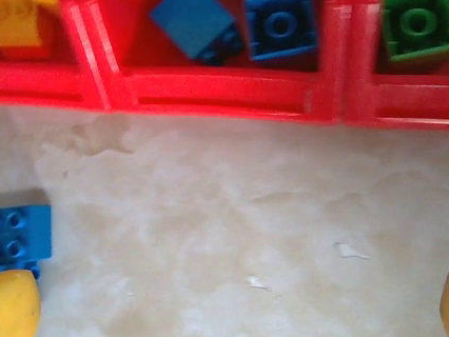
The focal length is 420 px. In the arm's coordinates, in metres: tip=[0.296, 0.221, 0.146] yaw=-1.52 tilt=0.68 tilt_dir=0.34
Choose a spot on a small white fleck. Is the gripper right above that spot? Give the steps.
Small white fleck: pixel (349, 249)
Where the gripper would land: (295, 248)
Error right in the picture ~ 0.029 m
Error up in the picture ~ 0.001 m
Picture right, in the arm's axes = (cos(yaw), sin(yaw)) = (cos(-1.52), sin(-1.52)) = (0.051, -0.999)
Picture up, in the arm's axes = (-sin(yaw), cos(yaw)) = (0.999, 0.051)
Move = error right * picture right + error up * picture up = 0.029 * (0.051, -0.999) + 0.001 * (0.999, 0.051) = (0.002, -0.029) m
Goal = tip + move = (0.296, 0.221) + (0.002, -0.029) = (0.298, 0.192) m
Length of the move = sqrt(0.002**2 + (-0.029)**2) = 0.029 m
Lined up (within 0.02 m)? 0.029 >= 0.02, so no
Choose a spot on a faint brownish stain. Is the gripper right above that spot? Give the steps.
Faint brownish stain: pixel (96, 134)
Where the gripper would land: (295, 248)
Error right in the picture ~ -0.122 m
Error up in the picture ~ 0.068 m
Picture right, in the arm's axes = (cos(yaw), sin(yaw)) = (cos(-1.52), sin(-1.52)) = (0.051, -0.999)
Picture up, in the arm's axes = (-sin(yaw), cos(yaw)) = (0.999, 0.051)
Move = error right * picture right + error up * picture up = -0.122 * (0.051, -0.999) + 0.068 * (0.999, 0.051) = (0.062, 0.125) m
Goal = tip + move = (0.296, 0.221) + (0.062, 0.125) = (0.358, 0.346) m
Length of the move = sqrt(0.062**2 + 0.125**2) = 0.140 m
Lined up (within 0.02 m)? 0.140 >= 0.02, so no
